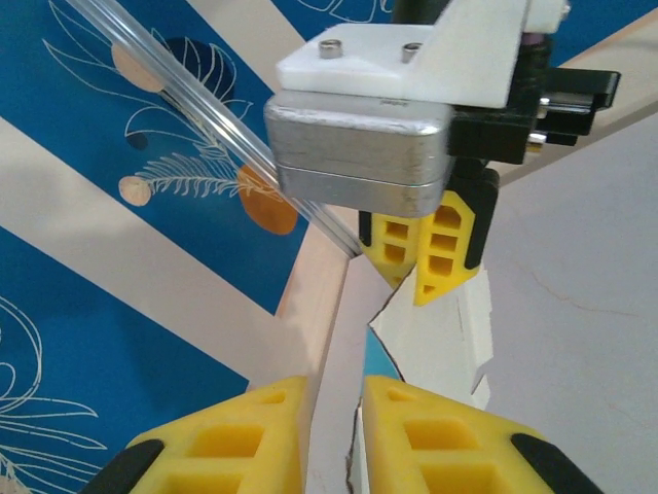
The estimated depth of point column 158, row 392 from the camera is 539 mm.
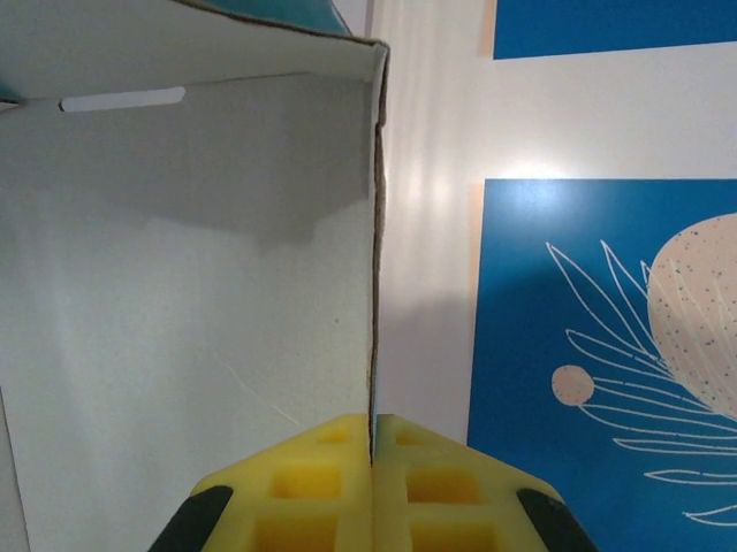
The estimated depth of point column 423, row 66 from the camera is 474 mm.
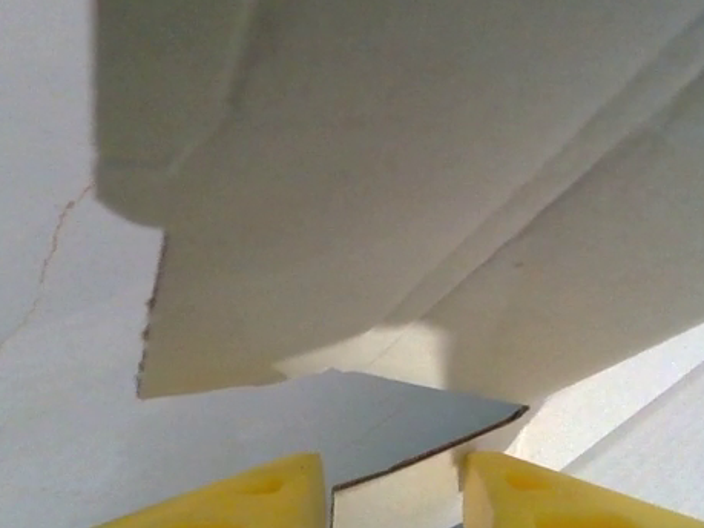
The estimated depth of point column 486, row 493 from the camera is 75 mm.
